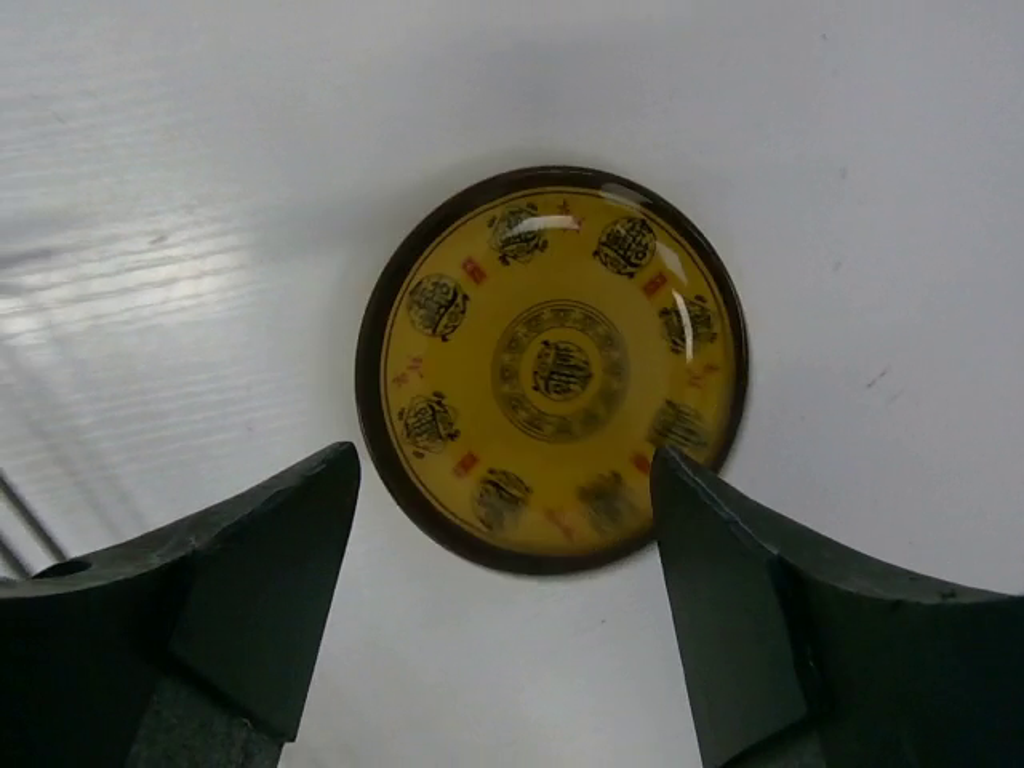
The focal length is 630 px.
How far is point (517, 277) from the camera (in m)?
0.23
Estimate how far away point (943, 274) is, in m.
0.30
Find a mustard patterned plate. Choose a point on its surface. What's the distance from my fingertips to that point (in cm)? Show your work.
Where the fingertips would meet: pixel (501, 460), depth ≈ 14.9 cm
Mustard patterned plate: pixel (552, 335), depth ≈ 23.5 cm
Forward = object depth − fingertip depth = 23.5 − 14.9 = 8.6 cm
Right of the fingertips ≈ 1.6 cm
Down from the fingertips ≈ -3.6 cm
Total distance = √(forward² + right² + down²) = √(8.6² + 1.6² + (-3.6)²) = 9.5 cm
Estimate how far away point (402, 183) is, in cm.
22.0
